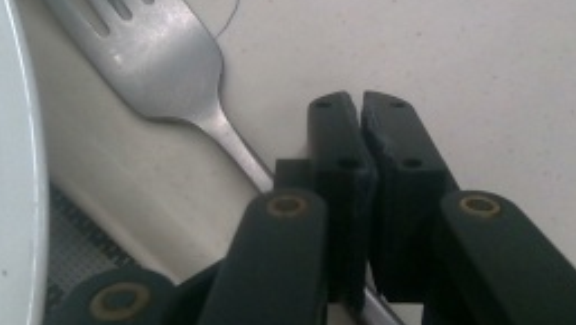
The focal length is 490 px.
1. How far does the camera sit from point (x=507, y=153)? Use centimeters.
About 11.5 centimeters from the camera.
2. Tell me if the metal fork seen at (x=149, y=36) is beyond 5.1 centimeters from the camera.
Yes.
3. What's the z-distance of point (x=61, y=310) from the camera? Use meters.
Close to 0.063 meters.
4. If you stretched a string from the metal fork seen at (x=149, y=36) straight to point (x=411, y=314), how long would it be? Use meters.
About 0.084 meters.
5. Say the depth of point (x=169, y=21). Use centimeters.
11.1 centimeters.
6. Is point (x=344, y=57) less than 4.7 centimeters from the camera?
No.
